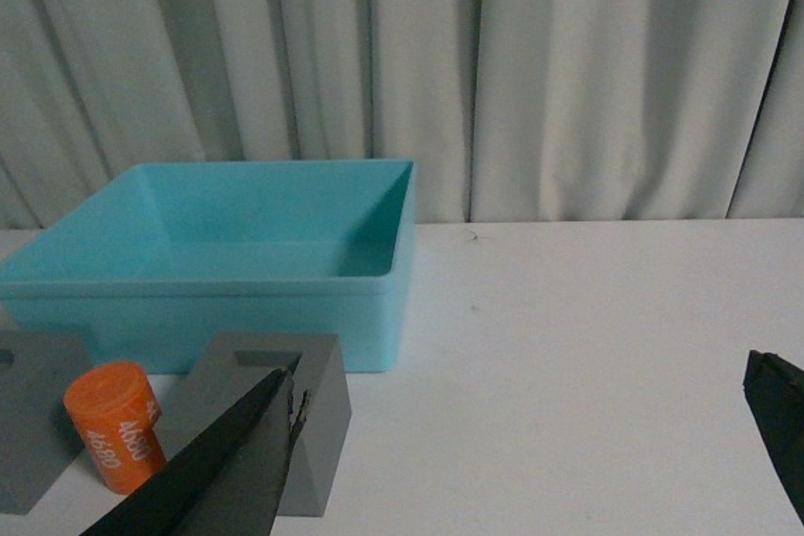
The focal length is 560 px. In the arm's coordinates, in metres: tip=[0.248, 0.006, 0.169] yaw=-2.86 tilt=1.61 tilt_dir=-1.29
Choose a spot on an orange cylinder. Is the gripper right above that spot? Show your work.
Orange cylinder: at (117, 425)
Going straight down, the gripper lands: below the picture
Error right in the picture ~ -0.220 m
Error up in the picture ~ 0.176 m
Picture right, in the arm's axes = (cos(yaw), sin(yaw)) = (cos(-2.86), sin(-2.86)) = (-0.961, -0.278)
Picture up, in the arm's axes = (-sin(yaw), cos(yaw)) = (0.278, -0.961)
Move = error right * picture right + error up * picture up = -0.220 * (-0.961, -0.278) + 0.176 * (0.278, -0.961) = (0.260, -0.108) m
Target = tip + move = (0.248, 0.006) + (0.260, -0.108) = (0.508, -0.102) m
Distance to move = sqrt(0.260**2 + (-0.108)**2) = 0.282 m
Lined up (within 0.02 m)? 0.282 >= 0.02, so no
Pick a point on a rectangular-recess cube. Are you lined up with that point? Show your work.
Rectangular-recess cube: at (318, 416)
Going straight down, the gripper lands: below the picture
Error right in the picture ~ -0.097 m
Error up in the picture ~ 0.184 m
Picture right, in the arm's axes = (cos(yaw), sin(yaw)) = (cos(-2.86), sin(-2.86)) = (-0.961, -0.278)
Picture up, in the arm's axes = (-sin(yaw), cos(yaw)) = (0.278, -0.961)
Move = error right * picture right + error up * picture up = -0.097 * (-0.961, -0.278) + 0.184 * (0.278, -0.961) = (0.144, -0.150) m
Target = tip + move = (0.248, 0.006) + (0.144, -0.150) = (0.392, -0.144) m
Distance to move = sqrt(0.144**2 + (-0.150)**2) = 0.208 m
Lined up (within 0.02 m)? 0.208 >= 0.02, so no
